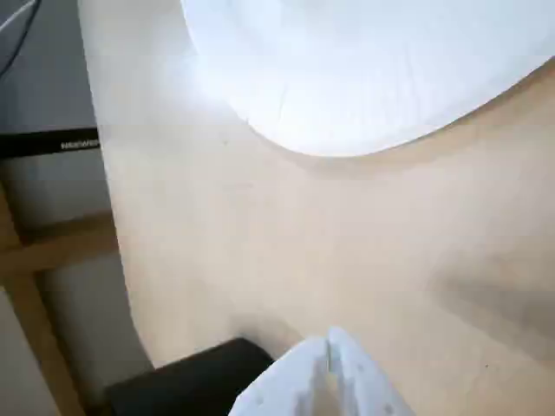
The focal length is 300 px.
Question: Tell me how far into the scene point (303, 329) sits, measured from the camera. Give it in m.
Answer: 0.167 m

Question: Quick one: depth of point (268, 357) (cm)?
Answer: 19.1 cm

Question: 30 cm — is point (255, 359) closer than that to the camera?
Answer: yes

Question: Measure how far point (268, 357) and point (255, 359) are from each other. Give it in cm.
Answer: 0.9 cm

